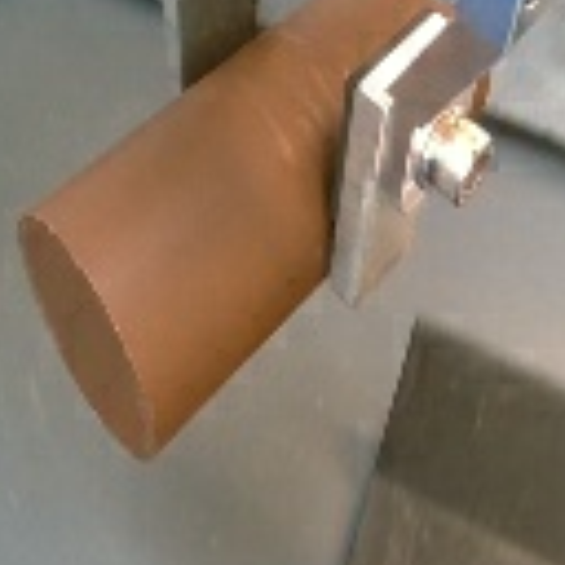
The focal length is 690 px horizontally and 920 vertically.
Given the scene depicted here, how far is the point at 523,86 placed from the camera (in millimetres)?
309

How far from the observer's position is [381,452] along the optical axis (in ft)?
0.736

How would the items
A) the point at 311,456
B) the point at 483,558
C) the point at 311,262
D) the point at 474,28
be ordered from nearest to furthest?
the point at 474,28 → the point at 311,262 → the point at 483,558 → the point at 311,456

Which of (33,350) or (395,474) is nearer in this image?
(395,474)

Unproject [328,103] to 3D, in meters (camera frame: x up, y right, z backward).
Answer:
(0.027, 0.009, -0.144)

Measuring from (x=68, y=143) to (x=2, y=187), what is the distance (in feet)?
0.106

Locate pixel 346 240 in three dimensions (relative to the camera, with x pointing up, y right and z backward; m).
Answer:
(0.006, 0.012, -0.135)

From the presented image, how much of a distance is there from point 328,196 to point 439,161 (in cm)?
2.7

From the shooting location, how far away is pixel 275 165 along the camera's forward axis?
136 millimetres

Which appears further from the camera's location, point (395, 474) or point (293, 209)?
point (395, 474)

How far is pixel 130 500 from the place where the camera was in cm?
22.1

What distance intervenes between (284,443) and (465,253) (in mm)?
101

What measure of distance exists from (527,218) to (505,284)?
0.032 m

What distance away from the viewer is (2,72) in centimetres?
31.8

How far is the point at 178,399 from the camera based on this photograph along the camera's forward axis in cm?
12.5

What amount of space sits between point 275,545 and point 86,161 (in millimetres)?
152

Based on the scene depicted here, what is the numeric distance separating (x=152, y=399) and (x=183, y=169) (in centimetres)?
3.3

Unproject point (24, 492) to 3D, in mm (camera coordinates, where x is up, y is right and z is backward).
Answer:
(-52, -85, -219)

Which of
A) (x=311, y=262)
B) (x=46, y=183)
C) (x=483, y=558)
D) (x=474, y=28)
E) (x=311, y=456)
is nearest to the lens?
(x=474, y=28)

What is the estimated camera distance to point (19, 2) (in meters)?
0.345

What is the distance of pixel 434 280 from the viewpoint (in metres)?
0.276

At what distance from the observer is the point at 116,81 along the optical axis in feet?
1.053

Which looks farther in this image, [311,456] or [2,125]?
[2,125]
